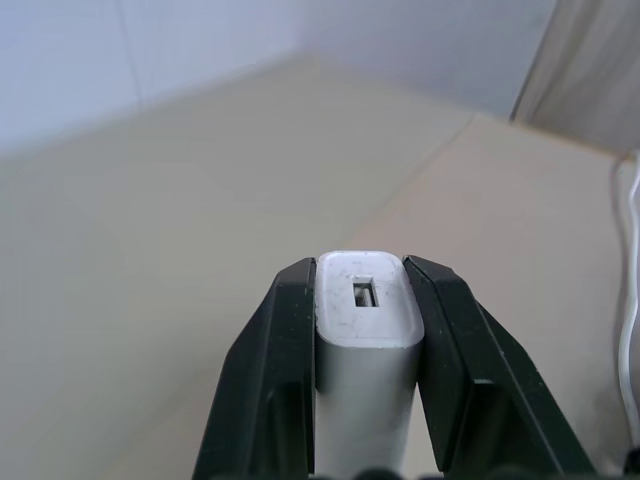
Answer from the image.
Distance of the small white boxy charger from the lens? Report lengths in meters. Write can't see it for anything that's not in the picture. 0.074
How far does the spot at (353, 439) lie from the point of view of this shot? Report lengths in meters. 0.084
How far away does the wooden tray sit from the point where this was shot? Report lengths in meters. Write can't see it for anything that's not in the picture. can't see it
